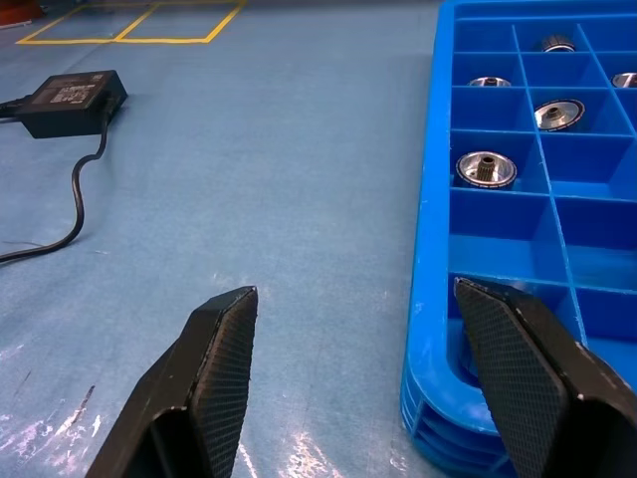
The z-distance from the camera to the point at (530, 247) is 0.24 m.
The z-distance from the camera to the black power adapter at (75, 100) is 0.39 m.
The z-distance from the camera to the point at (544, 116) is 0.28 m.
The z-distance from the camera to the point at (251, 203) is 0.31 m.
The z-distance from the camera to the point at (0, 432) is 0.21 m.
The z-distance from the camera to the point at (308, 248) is 0.27 m.
